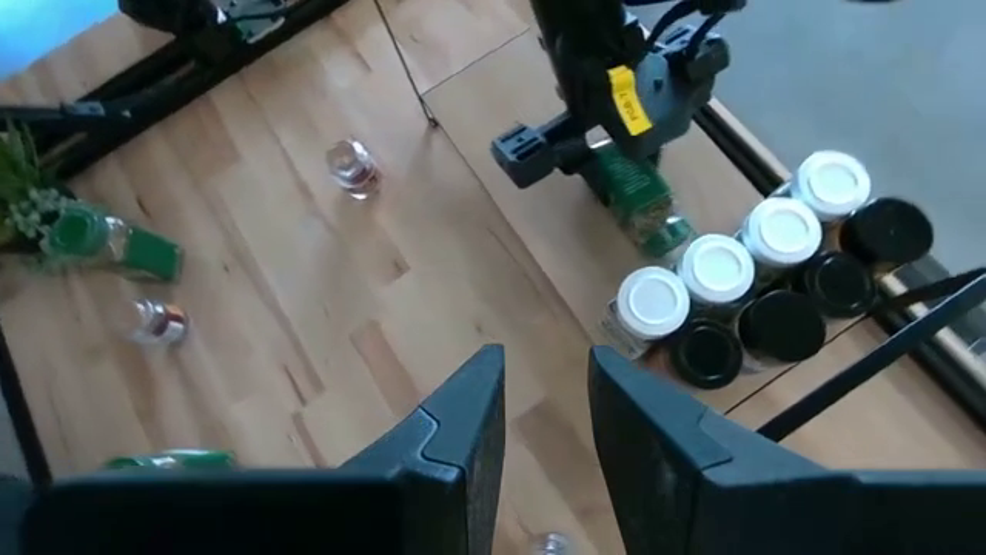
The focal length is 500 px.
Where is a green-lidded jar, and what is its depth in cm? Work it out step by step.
Pixel: (90, 238)
Opposite edges: (109, 267), (123, 220)
Apparent size = sqrt((123 - 109)^2 + (267 - 220)^2) = 49 px
Physical size: about 4.6 cm
Distance = focal length * physical size / apparent size = 500 * 4.6 / 49 = 46.9 cm
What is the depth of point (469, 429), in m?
0.07
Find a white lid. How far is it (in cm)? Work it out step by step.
Pixel: (652, 298)
Opposite edges: (617, 302), (689, 302)
Apparent size = 689 - 617 = 72 px
Physical size: about 4.5 cm
Distance = focal length * physical size / apparent size = 500 * 4.5 / 72 = 31.2 cm
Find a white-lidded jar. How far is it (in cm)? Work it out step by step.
Pixel: (829, 185)
Opposite edges: (803, 164), (856, 209)
Apparent size = sqrt((856 - 803)^2 + (209 - 164)^2) = 70 px
Physical size: about 4.3 cm
Distance = focal length * physical size / apparent size = 500 * 4.3 / 70 = 30.7 cm
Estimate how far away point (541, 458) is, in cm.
44.2
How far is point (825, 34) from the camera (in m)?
1.39
